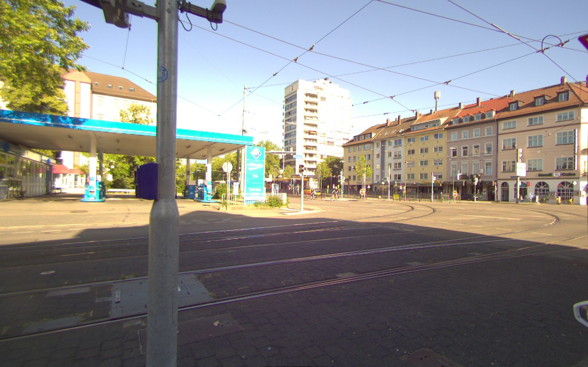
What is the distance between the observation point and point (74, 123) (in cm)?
1839

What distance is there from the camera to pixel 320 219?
12.5 m

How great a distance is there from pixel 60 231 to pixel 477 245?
11.5m

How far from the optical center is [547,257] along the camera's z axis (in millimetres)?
6133

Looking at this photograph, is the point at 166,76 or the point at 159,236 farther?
the point at 159,236

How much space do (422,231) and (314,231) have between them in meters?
3.40

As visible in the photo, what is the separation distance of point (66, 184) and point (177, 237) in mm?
49282

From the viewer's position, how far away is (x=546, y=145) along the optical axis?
4827 cm

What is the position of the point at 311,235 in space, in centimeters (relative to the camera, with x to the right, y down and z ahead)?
(43, 133, 828)

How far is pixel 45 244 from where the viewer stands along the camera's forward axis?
6.63 meters

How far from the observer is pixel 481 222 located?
1224 centimetres

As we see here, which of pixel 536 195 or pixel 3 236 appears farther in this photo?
pixel 536 195

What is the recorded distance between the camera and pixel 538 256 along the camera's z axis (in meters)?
6.19

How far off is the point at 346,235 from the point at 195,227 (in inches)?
195

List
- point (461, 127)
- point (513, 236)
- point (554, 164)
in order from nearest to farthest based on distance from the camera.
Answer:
point (513, 236), point (554, 164), point (461, 127)

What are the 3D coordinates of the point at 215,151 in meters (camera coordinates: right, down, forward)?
(-8.52, -3.43, 31.76)

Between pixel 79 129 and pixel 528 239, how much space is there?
2417 centimetres

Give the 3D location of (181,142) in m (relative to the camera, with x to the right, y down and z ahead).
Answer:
(-9.73, -3.48, 25.46)

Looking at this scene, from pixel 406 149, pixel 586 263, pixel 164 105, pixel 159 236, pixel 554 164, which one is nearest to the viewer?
pixel 164 105

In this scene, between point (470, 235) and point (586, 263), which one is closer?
point (586, 263)

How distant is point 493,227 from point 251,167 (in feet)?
44.9

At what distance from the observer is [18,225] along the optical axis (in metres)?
11.1

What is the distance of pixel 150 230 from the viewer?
9.09 metres
